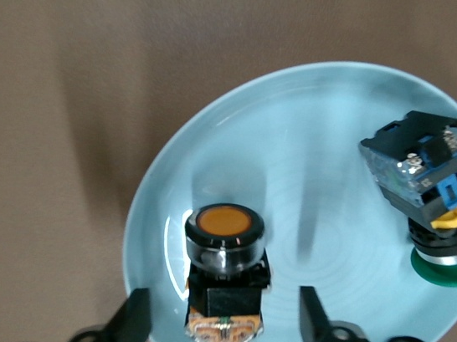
tool-frame move to the pale blue plate located at (310, 124): Right by 4 cm / up by 9 cm / back by 1 cm.
Euclidean distance to the green-capped switch located at (432, 194) from fingertips: 11 cm.
fingers-to-orange switch located at (224, 283) vertical offset, gripper frame: Up by 2 cm.
